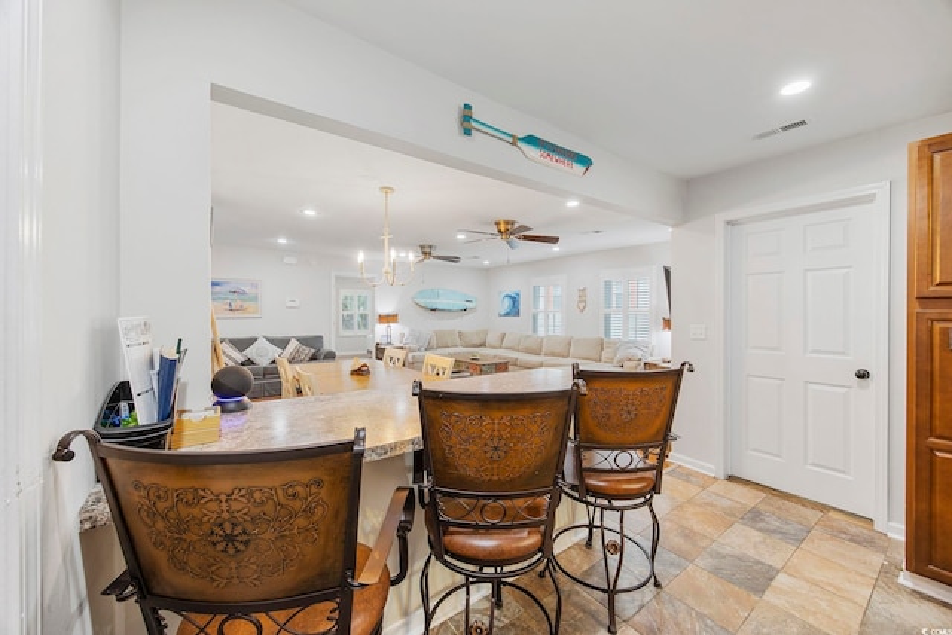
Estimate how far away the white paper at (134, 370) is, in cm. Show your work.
Edges: (132, 316), (149, 424)
True span ≈ 27.2 cm
Span in the image = √((149 − 132)² + (424 − 316)²) = 109 px
Focal length ≈ 380 px
Distance from the camera = focal length × true span ÷ span in the image = 380 × 27.2 ÷ 109 = 94.8 cm
